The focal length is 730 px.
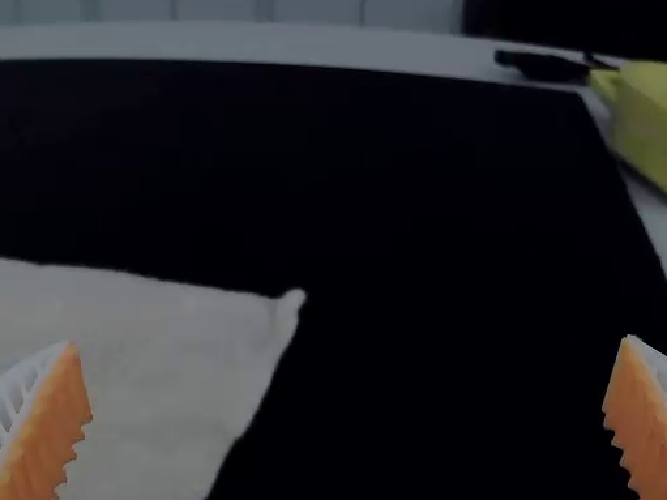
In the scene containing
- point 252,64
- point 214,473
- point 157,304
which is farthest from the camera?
point 252,64

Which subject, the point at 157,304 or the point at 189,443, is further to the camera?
the point at 157,304

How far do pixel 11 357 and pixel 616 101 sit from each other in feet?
1.944

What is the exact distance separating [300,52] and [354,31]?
14.5 centimetres

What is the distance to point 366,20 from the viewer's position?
3.315 m

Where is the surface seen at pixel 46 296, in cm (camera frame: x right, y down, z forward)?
(-18.3, 3.0, 42.8)

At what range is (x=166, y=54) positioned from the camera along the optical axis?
924 mm

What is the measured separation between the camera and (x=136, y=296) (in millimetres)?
434

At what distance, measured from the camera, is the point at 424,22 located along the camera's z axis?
129.34 inches

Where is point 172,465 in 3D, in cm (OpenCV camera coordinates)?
(-7.7, 10.3, 32.4)

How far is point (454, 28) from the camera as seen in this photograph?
328.1 centimetres

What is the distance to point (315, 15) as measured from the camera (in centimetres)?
333.5

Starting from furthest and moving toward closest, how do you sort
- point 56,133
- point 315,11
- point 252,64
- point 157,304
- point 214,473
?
point 315,11
point 252,64
point 56,133
point 157,304
point 214,473

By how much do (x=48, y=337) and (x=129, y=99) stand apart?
1.334 feet

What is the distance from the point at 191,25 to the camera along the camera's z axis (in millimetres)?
1063

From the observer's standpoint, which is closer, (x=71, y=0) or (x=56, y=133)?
(x=56, y=133)

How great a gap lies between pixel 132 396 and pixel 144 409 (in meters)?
0.013

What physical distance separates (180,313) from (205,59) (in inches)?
22.18

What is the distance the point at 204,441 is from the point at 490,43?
2.828 ft

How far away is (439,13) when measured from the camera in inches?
127.98

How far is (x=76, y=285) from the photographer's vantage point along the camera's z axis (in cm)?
43.9

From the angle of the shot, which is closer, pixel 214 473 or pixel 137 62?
pixel 214 473

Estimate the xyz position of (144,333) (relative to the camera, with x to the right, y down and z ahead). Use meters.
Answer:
(-0.110, 0.049, 0.406)
